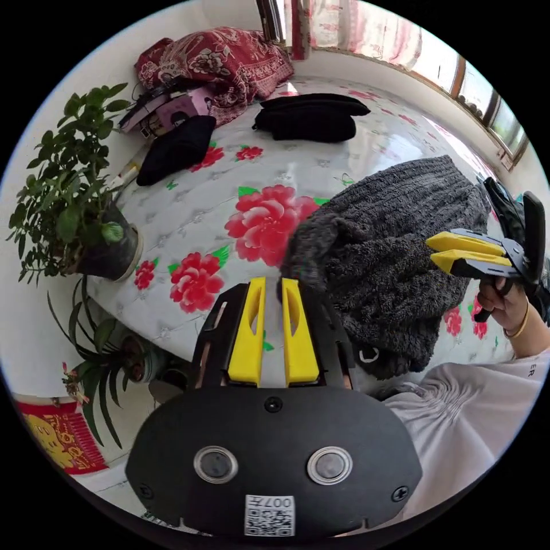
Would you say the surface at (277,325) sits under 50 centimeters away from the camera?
Yes.
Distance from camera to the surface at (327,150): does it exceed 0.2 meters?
Yes.
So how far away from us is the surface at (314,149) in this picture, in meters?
0.36 meters.
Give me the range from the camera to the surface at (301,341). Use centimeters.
8 centimeters.
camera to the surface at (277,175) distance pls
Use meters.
0.34 meters.
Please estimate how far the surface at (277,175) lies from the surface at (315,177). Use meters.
0.09 meters.
